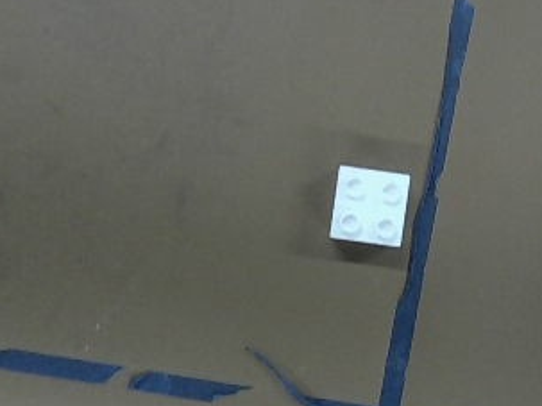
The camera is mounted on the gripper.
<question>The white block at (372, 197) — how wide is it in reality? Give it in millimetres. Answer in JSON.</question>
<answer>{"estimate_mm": 31}</answer>
